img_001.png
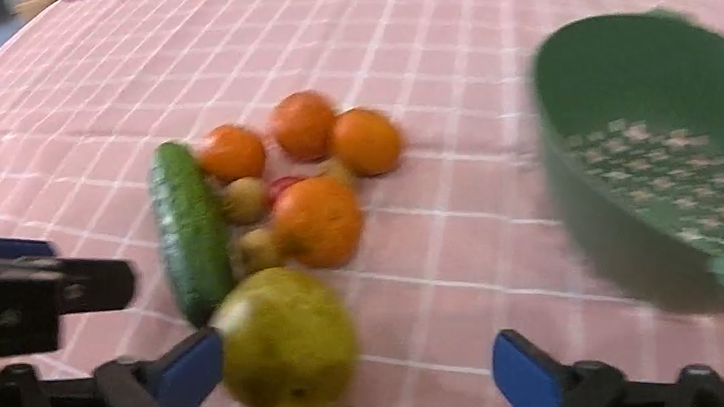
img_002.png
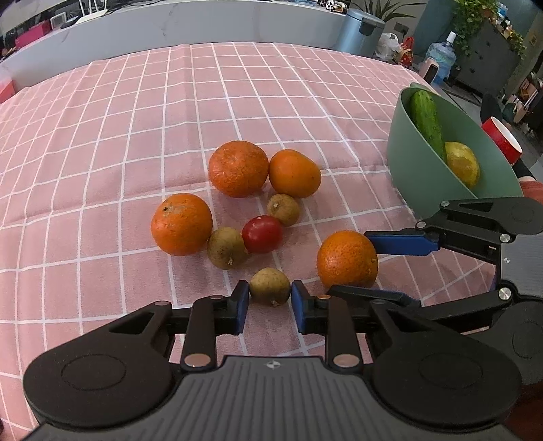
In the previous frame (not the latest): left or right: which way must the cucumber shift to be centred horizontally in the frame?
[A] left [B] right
B
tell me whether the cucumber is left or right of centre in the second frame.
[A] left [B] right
B
